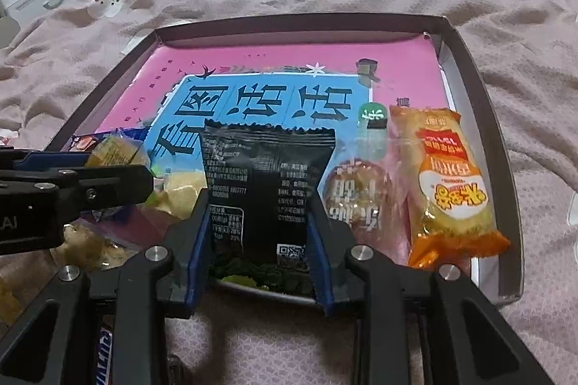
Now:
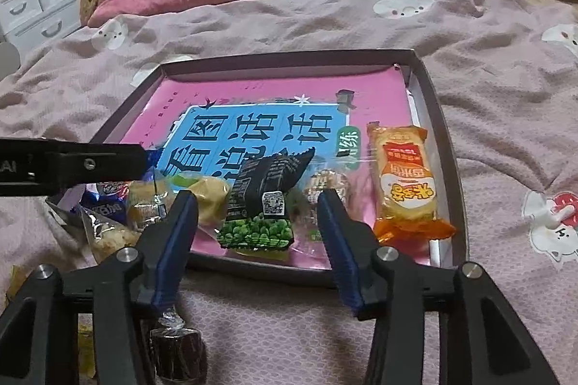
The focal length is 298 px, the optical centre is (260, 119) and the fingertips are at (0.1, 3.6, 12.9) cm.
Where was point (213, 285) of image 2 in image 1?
[205, 304]
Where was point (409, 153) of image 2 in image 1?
[449, 143]
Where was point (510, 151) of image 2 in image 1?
[556, 144]
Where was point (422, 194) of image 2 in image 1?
[472, 199]
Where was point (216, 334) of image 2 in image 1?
[203, 362]
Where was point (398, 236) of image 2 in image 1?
[443, 255]
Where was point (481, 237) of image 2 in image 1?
[527, 250]
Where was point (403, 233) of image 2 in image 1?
[448, 251]
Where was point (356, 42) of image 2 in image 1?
[377, 6]
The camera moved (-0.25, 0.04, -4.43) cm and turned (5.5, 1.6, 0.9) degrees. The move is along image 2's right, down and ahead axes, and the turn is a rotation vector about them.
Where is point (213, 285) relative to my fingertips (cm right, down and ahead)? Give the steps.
Same point in image 1: (205, 304)
Lens distortion: large, but it mostly cancels out here
Without the rotation = (205, 304) rotated by (-5.5, -1.6, -0.9) degrees = (196, 349)
Shift in y = 349 − 285 = 64 px
Pixels from centre = 349 − 119 = 230 px
Depth = (focal length × move down − pixels from centre × move ahead) ÷ shift = (298 × 0.04 − 230 × (-4.43)) ÷ 64 = (11.92 − (-1018.9)) ÷ 64 = 1030.82 ÷ 64 = 16.1 cm
Right of the camera ≈ -2.8 cm
Down from the camera ≈ 10.2 cm
Offset = (right, down, depth) − fingertips = (-2.8, 10.2, 16.1) − (0.1, 3.6, 12.9) = (-2.9, 6.6, 3.2) cm
Between the fingers? no
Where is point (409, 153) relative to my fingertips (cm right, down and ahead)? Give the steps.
Same point in image 1: (449, 143)
Lens distortion: too large to triangulate
Depth ≈ 17.0 cm
Right of the camera ≈ 9.4 cm
Down from the camera ≈ 2.1 cm
Offset = (right, down, depth) − fingertips = (9.4, 2.1, 17.0) − (0.1, 3.6, 12.9) = (9.3, -1.5, 4.1) cm
Between the fingers? no
